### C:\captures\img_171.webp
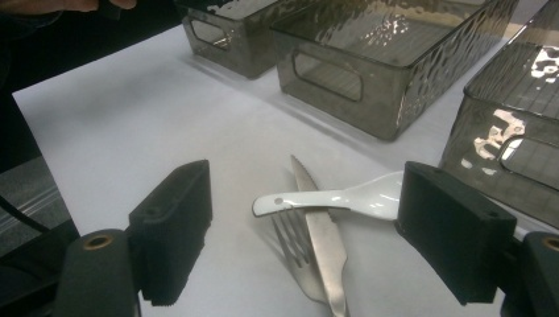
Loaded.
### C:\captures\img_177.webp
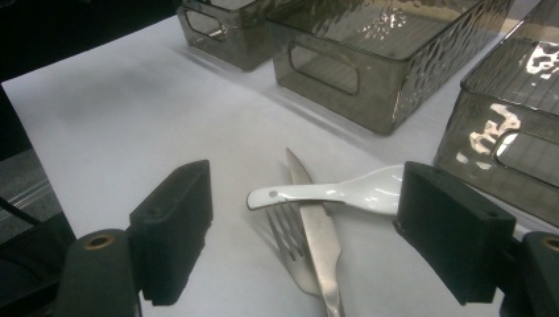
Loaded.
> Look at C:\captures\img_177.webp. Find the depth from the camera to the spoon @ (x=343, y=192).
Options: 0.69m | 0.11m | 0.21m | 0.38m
0.21m
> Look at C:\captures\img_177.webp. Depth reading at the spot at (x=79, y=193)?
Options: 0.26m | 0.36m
0.26m
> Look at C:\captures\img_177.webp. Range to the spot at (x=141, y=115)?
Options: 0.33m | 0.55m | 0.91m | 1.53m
0.33m
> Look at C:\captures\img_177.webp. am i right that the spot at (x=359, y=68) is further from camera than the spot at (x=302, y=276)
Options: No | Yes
Yes
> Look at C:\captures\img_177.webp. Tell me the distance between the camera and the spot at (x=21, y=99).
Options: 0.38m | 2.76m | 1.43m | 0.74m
0.38m
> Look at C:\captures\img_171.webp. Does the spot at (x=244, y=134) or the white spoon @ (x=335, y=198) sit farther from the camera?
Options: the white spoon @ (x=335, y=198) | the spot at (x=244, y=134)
the spot at (x=244, y=134)
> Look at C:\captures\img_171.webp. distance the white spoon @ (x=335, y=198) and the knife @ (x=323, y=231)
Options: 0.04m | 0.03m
0.03m
